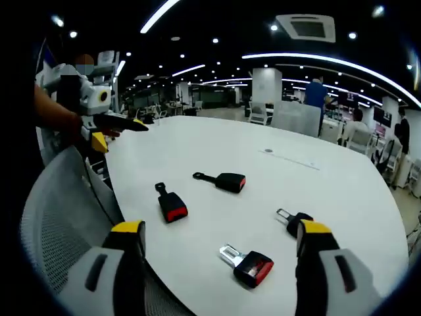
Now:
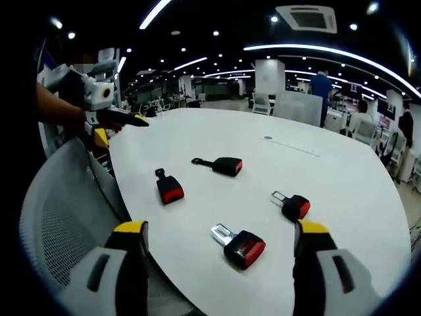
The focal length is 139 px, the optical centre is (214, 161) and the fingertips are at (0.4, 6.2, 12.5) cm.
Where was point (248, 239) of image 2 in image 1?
[257, 260]
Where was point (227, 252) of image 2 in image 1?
[237, 273]
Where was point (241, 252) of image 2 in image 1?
[252, 273]
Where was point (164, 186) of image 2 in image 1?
[167, 204]
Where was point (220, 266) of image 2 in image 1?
[230, 286]
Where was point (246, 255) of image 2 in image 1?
[257, 275]
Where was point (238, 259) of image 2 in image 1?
[248, 278]
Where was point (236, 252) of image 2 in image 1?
[247, 272]
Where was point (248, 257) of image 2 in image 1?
[259, 276]
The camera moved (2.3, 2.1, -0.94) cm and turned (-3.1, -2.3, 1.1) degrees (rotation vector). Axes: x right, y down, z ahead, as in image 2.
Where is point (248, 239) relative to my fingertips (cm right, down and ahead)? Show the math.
Same point in image 1: (257, 260)
Lens distortion: too large to triangulate
Estimated depth ≈ 17.0 cm
Right of the camera ≈ 4.7 cm
Down from the camera ≈ 11.1 cm
From the fingertips = (right, down, depth) - fingertips = (4.7, 11.1, 17.0) - (0.4, 6.2, 12.5) = (4.3, 4.9, 4.5) cm
Between the fingers? no
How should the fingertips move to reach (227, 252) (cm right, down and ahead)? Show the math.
Same point in image 1: (237, 273)
Lens distortion: too large to triangulate
Estimated depth ≈ 16.3 cm
Right of the camera ≈ 1.7 cm
Down from the camera ≈ 12.7 cm
From the fingertips = (right, down, depth) - fingertips = (1.7, 12.7, 16.3) - (0.4, 6.2, 12.5) = (1.3, 6.5, 3.8) cm
Between the fingers? no
